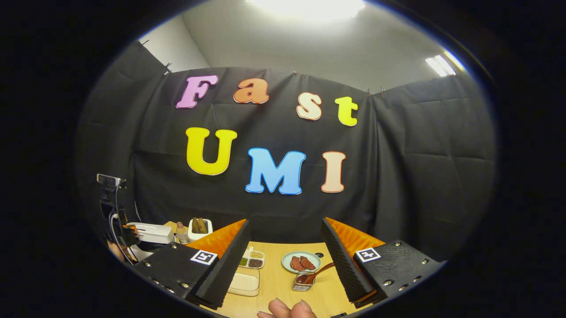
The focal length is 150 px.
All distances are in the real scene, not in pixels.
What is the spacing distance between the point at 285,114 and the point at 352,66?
1827 mm

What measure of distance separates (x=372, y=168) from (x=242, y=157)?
0.90m

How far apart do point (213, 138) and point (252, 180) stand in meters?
0.37

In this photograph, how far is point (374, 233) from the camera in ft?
2.34

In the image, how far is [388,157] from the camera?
80.7cm

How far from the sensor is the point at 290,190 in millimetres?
845

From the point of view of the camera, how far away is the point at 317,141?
0.88m

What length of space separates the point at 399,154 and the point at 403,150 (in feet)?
0.14

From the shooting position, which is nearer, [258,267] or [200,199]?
[258,267]

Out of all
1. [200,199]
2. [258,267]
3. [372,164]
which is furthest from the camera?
[372,164]

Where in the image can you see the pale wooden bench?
(276, 287)

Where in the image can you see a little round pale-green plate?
(287, 263)

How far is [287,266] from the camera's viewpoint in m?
0.50

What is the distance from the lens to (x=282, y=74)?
0.85 m

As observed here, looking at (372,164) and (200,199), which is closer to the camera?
(200,199)

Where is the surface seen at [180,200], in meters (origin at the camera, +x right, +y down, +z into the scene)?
(-0.673, 0.284, 0.711)

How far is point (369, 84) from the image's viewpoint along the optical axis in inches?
59.70

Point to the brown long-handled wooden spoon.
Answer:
(306, 280)

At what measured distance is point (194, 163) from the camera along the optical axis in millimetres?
731

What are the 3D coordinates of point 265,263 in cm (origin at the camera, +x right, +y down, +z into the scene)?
(-8.8, 57.4, 52.4)
